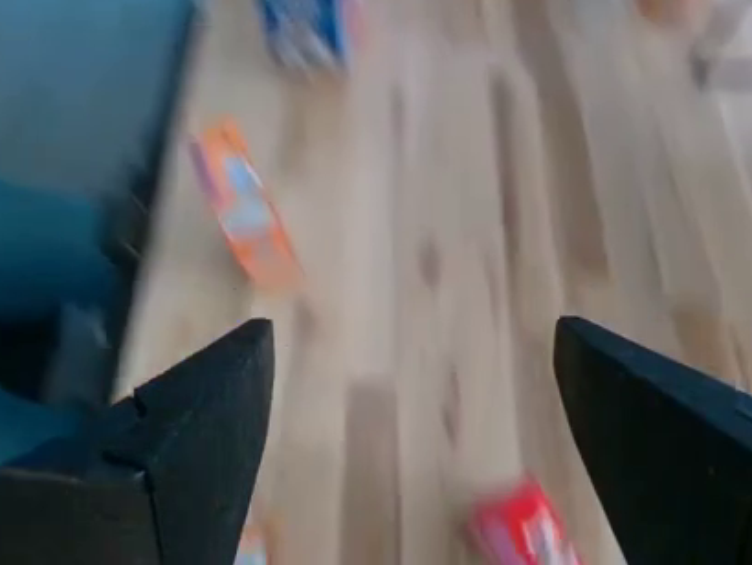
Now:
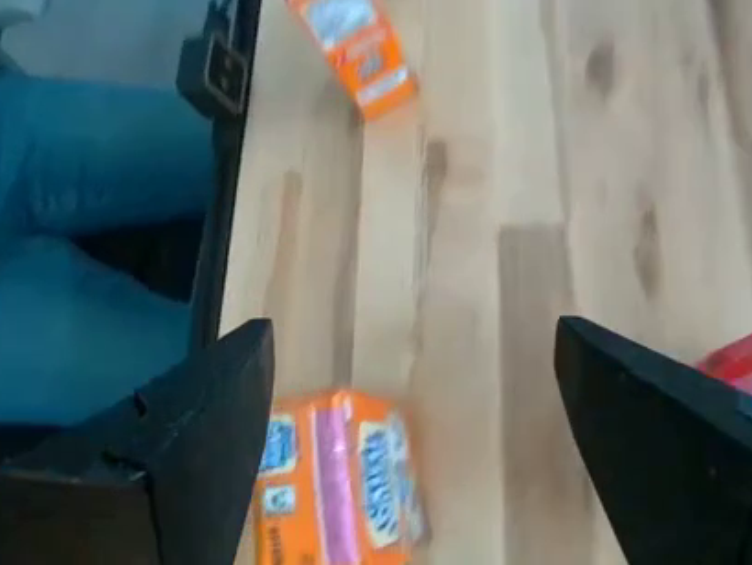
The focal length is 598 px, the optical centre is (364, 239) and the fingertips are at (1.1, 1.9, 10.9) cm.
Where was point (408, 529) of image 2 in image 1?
out of view
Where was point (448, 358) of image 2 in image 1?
[301, 486]
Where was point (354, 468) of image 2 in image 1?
out of view
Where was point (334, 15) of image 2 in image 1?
[245, 222]
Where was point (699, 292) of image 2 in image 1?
[482, 443]
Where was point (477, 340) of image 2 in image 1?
[326, 472]
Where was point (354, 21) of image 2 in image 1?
[259, 223]
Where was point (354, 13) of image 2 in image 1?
[260, 219]
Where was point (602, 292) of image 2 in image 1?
[418, 437]
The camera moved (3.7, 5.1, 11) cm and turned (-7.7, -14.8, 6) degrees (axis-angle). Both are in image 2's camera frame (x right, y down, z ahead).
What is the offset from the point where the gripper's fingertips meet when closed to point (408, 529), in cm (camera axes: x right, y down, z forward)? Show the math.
Match in image 1: out of view, so can't triangulate
Estimated depth ≈ 28.9 cm
Right of the camera = (x - centre x) * depth / focal length = (408 - 364) * 28.9 / 598 = 2.1 cm
Down from the camera = (y - centre y) * depth / focal length = (529 - 239) * 28.9 / 598 = 14.0 cm
Offset = (right, down, depth) - fingertips = (2.1, 14.0, 28.9) - (1.1, 1.9, 10.9) = (1.0, 12.1, 18.0) cm
Between the fingers? no
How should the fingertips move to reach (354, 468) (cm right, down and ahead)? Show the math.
Match in image 1: out of view, so can't triangulate
Estimated depth ≈ 23.4 cm
Right of the camera = (x - centre x) * depth / focal length = (354 - 364) * 23.4 / 598 = -0.4 cm
Down from the camera = (y - centre y) * depth / focal length = (468 - 239) * 23.4 / 598 = 9.0 cm
Offset = (right, down, depth) - fingertips = (-0.4, 9.0, 23.4) - (1.1, 1.9, 10.9) = (-1.5, 7.1, 12.5) cm
Between the fingers? no
